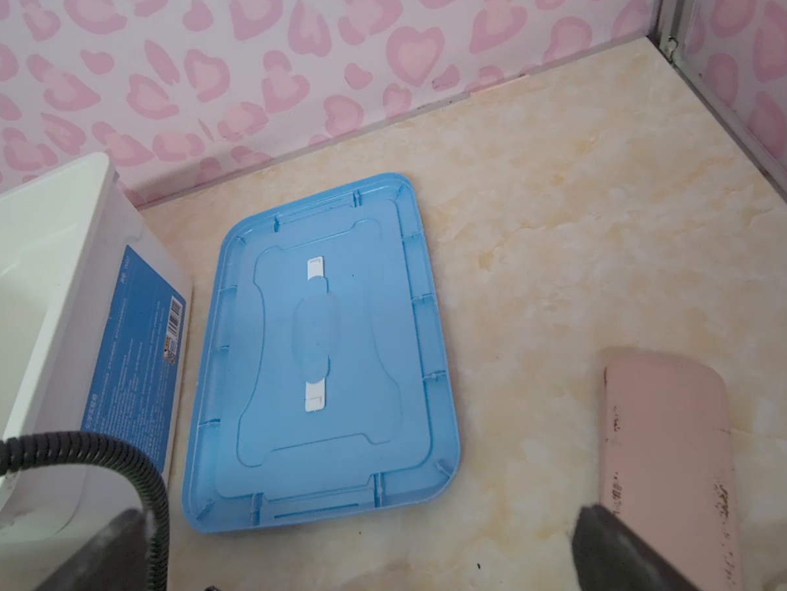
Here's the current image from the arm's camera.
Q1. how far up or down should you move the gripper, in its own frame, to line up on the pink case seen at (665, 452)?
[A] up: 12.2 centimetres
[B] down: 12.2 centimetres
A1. B

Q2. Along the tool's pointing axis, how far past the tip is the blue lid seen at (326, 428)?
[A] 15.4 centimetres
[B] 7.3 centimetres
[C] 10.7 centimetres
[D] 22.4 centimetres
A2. D

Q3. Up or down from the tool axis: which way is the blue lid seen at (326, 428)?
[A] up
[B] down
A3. B

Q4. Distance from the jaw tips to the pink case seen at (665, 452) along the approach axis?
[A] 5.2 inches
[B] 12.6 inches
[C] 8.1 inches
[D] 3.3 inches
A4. A

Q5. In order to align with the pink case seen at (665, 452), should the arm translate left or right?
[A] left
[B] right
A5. B

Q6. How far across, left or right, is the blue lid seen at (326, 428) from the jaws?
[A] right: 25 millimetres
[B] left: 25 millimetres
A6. B

